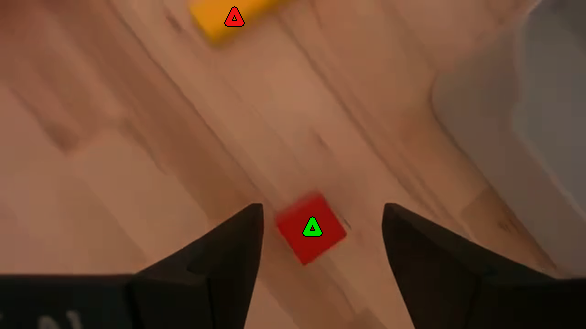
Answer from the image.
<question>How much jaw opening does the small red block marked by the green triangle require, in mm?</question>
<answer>32 millimeters.</answer>
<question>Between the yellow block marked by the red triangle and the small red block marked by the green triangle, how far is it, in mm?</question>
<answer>131 millimeters.</answer>
